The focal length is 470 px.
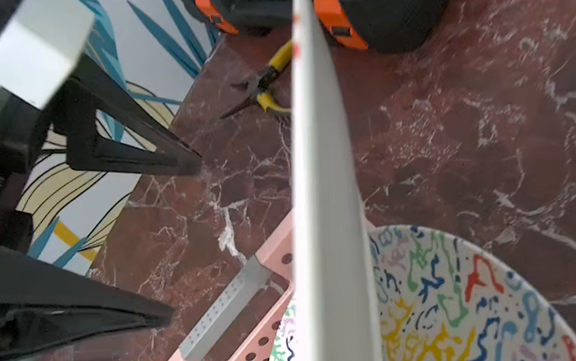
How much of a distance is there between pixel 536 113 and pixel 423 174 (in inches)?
3.55

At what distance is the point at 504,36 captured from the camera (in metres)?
0.366

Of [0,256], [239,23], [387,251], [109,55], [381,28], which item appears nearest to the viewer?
[0,256]

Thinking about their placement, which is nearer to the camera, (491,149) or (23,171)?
(23,171)

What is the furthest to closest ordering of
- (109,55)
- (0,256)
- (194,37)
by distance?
(194,37), (109,55), (0,256)

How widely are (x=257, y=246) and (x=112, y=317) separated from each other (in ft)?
0.733

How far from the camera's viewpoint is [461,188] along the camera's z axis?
0.330 metres

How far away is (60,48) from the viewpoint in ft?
0.602

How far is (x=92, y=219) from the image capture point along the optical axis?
0.716 m

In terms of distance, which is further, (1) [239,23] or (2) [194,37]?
(2) [194,37]

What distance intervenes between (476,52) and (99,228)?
0.562m

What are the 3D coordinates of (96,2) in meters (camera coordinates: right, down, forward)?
(-0.228, -0.197, 0.676)

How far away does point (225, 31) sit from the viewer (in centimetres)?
67.0

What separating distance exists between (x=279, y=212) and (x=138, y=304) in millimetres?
230

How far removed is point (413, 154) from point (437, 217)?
6.2 cm

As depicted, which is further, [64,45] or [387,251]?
[387,251]

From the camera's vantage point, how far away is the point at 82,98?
279 mm

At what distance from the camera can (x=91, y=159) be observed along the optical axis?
30.7cm

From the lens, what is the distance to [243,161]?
52.6 cm

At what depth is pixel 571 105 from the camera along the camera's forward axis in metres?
0.301

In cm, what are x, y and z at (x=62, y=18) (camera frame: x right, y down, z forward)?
(-7.5, -5.0, 19.0)

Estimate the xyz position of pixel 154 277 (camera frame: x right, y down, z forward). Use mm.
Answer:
(-141, 102, 538)

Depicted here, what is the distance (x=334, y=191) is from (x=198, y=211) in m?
0.469
